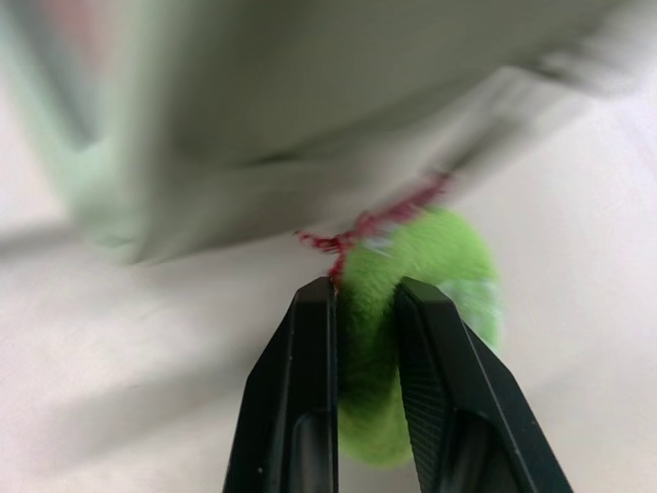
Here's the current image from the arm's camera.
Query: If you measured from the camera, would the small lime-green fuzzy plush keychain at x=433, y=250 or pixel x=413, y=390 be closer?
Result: pixel x=413, y=390
